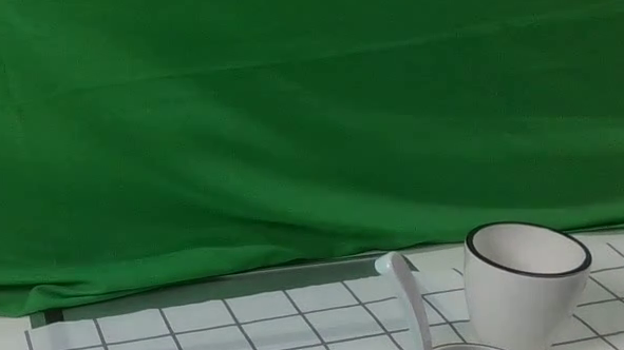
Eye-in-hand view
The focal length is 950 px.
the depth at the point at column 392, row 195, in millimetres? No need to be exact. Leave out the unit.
773
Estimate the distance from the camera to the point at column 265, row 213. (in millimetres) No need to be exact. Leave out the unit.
727
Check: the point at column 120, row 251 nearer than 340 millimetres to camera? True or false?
False
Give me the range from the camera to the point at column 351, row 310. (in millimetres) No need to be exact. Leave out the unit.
690
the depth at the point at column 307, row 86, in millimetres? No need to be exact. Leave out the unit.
715
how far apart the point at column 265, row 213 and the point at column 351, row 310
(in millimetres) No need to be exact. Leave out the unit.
100
